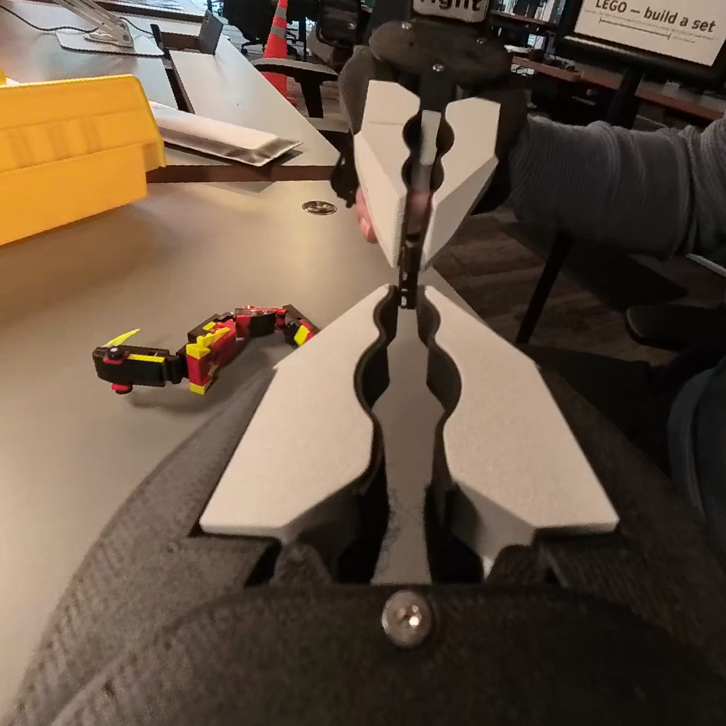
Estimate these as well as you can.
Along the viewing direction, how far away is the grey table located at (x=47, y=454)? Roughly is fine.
21 centimeters
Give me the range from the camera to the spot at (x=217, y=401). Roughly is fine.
24 centimeters
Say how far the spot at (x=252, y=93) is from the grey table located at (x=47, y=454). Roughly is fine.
74 centimeters
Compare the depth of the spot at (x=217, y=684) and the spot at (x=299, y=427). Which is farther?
the spot at (x=299, y=427)
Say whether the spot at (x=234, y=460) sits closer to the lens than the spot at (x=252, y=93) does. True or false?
true
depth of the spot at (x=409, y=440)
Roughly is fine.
23 centimeters
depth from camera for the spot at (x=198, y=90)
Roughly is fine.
70 centimeters
